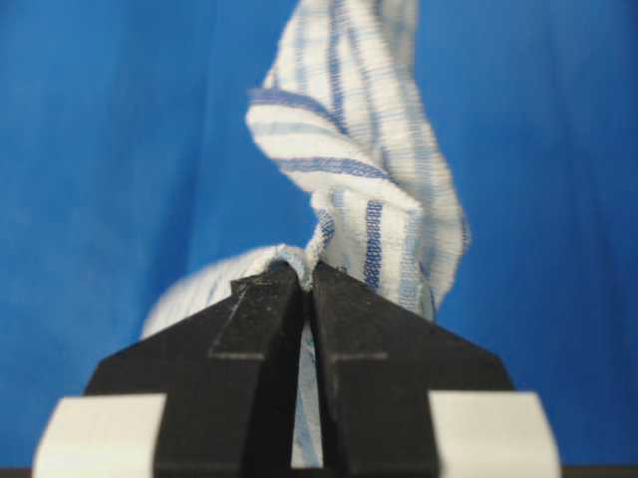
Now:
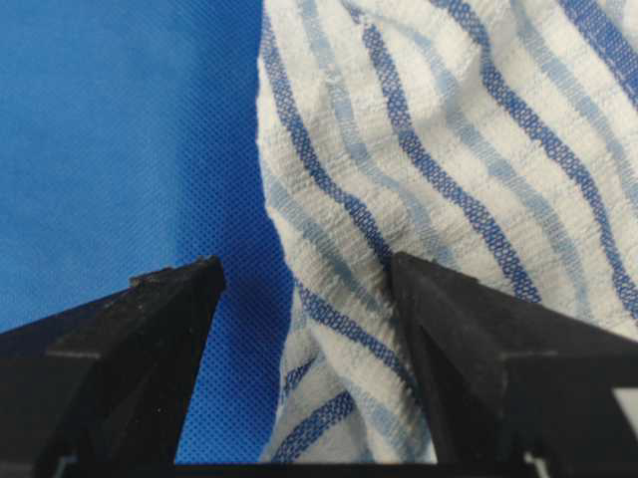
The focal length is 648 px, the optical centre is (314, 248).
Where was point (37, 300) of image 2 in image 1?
[33, 408]
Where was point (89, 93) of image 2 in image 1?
[72, 315]
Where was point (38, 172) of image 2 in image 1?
[42, 349]
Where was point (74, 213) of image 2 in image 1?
[57, 369]
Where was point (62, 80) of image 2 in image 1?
[59, 309]
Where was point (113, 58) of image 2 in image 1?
[85, 301]
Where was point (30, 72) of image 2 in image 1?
[44, 304]
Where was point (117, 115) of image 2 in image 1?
[84, 326]
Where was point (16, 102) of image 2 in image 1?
[36, 317]
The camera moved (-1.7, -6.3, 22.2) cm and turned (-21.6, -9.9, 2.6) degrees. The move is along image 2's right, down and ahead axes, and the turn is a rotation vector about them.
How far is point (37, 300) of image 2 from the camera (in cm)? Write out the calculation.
Same point in image 1: (33, 408)
Lens distortion: small
Corrected for the turn = (33, 408) rotated by (21.6, 9.9, -2.6) degrees = (165, 167)
Parallax in y = 167 − 300 = -133 px
Pixels from centre = 167 − 248 = -81 px
Depth = (focal length × move down − pixels from centre × move ahead) / parallax = (648 × (-6.3) − (-81) × 22.2) / (-133) = (-4082.4 − (-1798.2)) / (-133) = -2284.2 / (-133) = 17.2 cm
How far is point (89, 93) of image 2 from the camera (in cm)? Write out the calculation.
Same point in image 1: (72, 315)
Lens distortion: small
Corrected for the turn = (72, 315) rotated by (21.6, 9.9, -2.6) degrees = (187, 77)
Parallax in x = 187 − 89 = 98 px
Pixels from centre = 187 − 314 = -127 px
Depth = (focal length × move right − pixels from centre × move ahead) / parallax = (648 × (-1.7) − (-127) × 22.2) / 98 = (-1101.6 − (-2819.4)) / 98 = 1717.8 / 98 = 17.5 cm
